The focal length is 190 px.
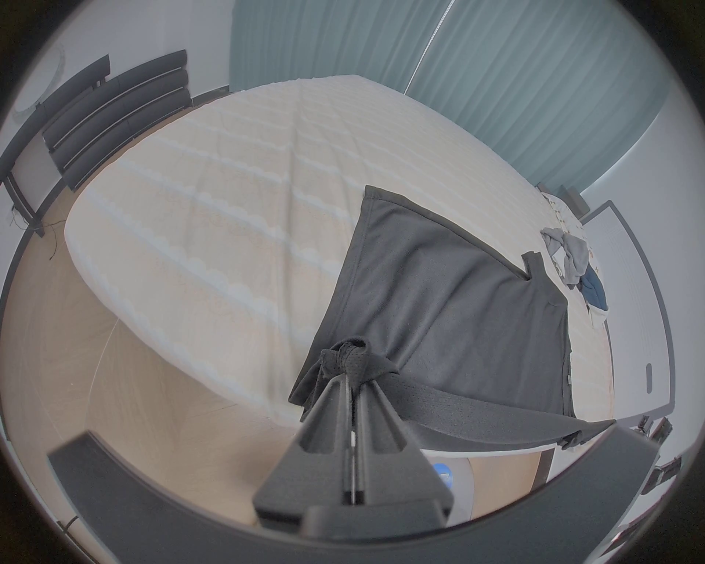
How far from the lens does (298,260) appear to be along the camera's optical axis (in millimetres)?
193

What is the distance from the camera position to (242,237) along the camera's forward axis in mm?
183

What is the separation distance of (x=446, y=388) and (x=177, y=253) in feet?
1.04

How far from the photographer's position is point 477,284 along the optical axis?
250 millimetres

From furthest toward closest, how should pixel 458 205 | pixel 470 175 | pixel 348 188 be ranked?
pixel 470 175
pixel 458 205
pixel 348 188

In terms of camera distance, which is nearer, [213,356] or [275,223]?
[213,356]

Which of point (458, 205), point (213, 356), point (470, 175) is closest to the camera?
point (213, 356)

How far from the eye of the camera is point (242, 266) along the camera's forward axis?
6.76 inches

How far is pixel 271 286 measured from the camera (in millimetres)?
174

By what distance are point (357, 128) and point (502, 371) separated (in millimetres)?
540

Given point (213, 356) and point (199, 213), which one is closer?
point (213, 356)

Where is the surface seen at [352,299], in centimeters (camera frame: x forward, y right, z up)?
(19.2, 0.1, -1.8)

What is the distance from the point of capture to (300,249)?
0.20m

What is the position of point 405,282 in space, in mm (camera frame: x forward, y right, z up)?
(214, 63, 0)

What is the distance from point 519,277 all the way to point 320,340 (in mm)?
405

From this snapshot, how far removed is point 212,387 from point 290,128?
42.6 cm

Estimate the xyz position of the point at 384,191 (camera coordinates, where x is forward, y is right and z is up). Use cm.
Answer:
(27.4, 5.2, 14.0)

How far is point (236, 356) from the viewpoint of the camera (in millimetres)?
143

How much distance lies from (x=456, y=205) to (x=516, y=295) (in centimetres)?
20.8

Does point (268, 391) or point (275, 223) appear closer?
point (268, 391)

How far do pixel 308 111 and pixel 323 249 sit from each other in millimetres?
402

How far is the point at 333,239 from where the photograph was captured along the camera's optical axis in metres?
0.22

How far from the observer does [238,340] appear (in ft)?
0.48
